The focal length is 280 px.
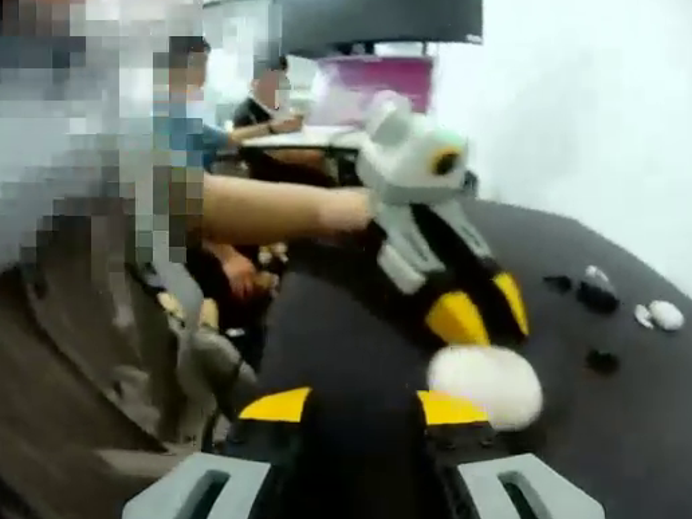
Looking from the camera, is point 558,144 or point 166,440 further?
point 558,144

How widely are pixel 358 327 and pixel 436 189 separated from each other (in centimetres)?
12.0

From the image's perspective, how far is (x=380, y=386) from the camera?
0.146 m

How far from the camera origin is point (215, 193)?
27.9 centimetres

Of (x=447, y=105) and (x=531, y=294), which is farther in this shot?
(x=447, y=105)

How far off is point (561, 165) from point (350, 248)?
0.781 m

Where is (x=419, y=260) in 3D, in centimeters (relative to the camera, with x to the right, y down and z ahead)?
(4.8, 0.1, 18.1)

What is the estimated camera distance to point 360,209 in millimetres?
234

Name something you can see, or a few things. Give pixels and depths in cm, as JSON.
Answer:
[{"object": "black case", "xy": [596, 297], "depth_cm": 21.7}]

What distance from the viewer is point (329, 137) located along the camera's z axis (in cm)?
58.5

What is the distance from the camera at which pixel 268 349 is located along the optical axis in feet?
0.565

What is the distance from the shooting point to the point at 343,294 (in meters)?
0.236

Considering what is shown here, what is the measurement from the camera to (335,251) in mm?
313

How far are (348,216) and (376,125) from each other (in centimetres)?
8.8

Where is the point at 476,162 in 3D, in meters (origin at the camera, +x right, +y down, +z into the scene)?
(0.641, -0.484, 1.244)

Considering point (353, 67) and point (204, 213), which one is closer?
point (204, 213)

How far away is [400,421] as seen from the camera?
0.124 meters

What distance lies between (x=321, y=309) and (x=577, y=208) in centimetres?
79.7
